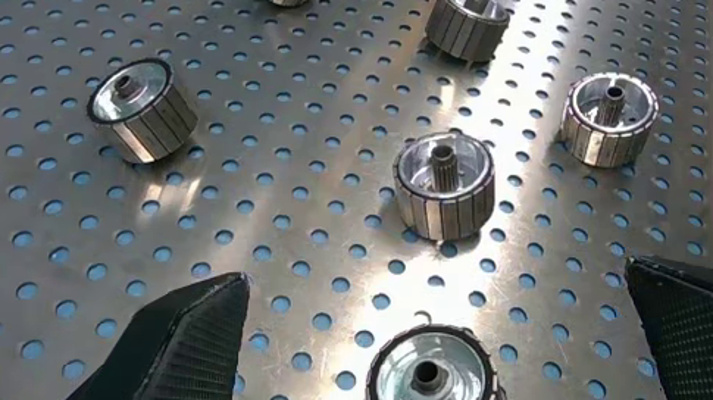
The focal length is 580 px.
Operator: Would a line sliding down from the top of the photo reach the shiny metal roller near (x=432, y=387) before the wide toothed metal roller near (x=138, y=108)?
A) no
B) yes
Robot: A) no
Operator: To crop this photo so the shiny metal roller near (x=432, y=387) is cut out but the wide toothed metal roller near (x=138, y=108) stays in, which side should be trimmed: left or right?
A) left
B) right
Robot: B) right
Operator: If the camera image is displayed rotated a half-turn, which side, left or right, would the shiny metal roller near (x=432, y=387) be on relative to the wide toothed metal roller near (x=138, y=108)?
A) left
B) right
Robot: A) left
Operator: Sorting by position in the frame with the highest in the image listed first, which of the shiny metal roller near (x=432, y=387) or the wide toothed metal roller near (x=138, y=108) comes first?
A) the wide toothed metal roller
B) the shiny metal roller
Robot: A) the wide toothed metal roller
